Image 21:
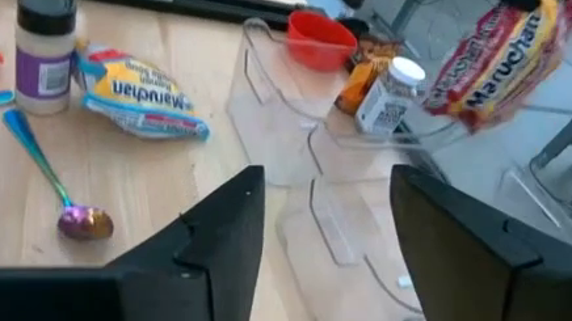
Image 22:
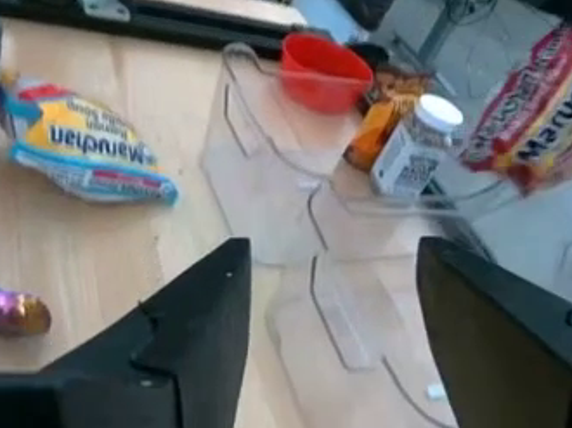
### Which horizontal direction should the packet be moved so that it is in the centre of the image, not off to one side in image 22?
right

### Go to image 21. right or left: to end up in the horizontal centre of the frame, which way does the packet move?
right

